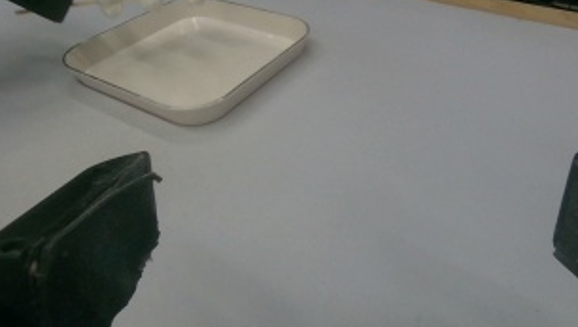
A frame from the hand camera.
Q1. How big is the depth gap between the spot at x=305, y=167 and the spot at x=84, y=223 (mm)? Number only.
A1. 171

Q2. If you measured straight from the spot at x=42, y=220 to the spot at x=286, y=44 with a ruler, what would you get (mm)? Number only.
A2. 304

Q3. What's the 3D distance the spot at x=157, y=82 to the spot at x=223, y=14 (mm)? Number only.
A3. 111

Q4. Which sits closer to the camera, the spot at x=42, y=220 or the spot at x=286, y=44, in this frame?
A4. spot at x=42, y=220

Q5. Depth to the spot at x=157, y=82, please. Give it in mm. Number only.
A5. 310

